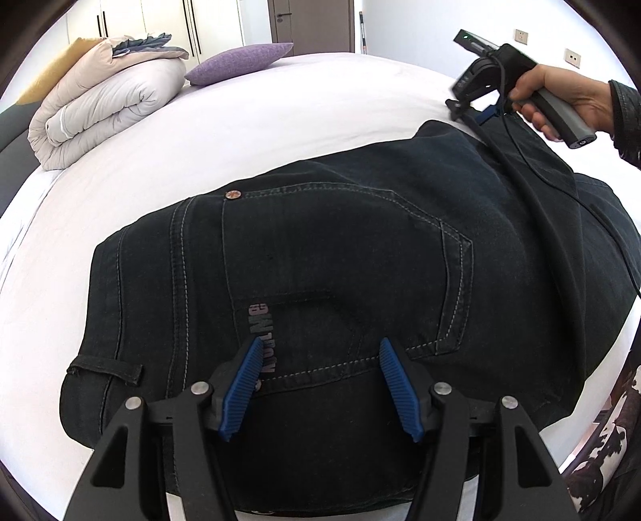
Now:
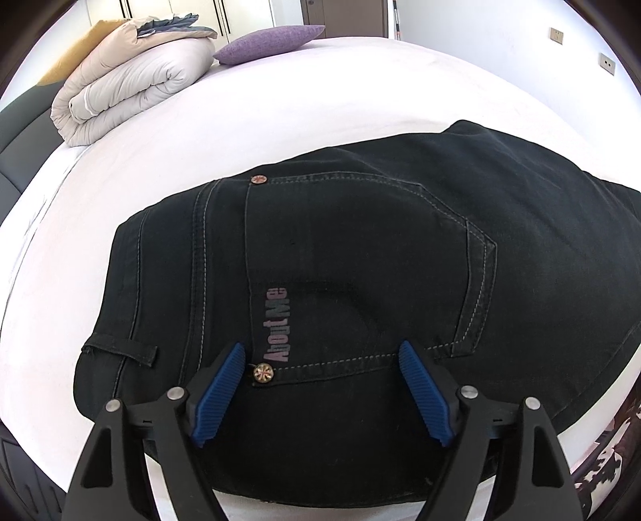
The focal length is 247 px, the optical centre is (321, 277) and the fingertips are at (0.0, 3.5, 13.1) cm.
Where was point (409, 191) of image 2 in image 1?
[381, 197]
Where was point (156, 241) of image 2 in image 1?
[135, 260]
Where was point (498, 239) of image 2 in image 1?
[473, 235]
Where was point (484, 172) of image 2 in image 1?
[458, 166]
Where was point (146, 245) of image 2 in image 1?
[126, 264]
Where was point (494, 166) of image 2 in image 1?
[466, 160]
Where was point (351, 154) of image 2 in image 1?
[323, 165]
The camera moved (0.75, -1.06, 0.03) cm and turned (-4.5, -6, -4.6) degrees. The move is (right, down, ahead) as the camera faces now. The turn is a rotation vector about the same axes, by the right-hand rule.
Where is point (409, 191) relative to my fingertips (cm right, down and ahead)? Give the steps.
Same point in image 1: (381, 197)
Lens distortion: too large to triangulate
Depth ≈ 15.8 cm
Right of the camera ≈ 6.1 cm
Down from the camera ≈ -6.0 cm
From the fingertips = (right, down, depth) − fingertips = (6.1, -6.0, 15.8) − (0.0, 3.5, 13.1) = (6.1, -9.5, 2.7) cm
Between the fingers? no
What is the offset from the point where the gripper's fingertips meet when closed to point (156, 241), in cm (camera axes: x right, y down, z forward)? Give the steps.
Same point in image 1: (135, 260)
Lens distortion: too large to triangulate
Depth ≈ 15.6 cm
Right of the camera ≈ -12.6 cm
Down from the camera ≈ -2.7 cm
From the fingertips = (right, down, depth) − fingertips = (-12.6, -2.7, 15.6) − (0.0, 3.5, 13.1) = (-12.6, -6.2, 2.5) cm
Between the fingers? no
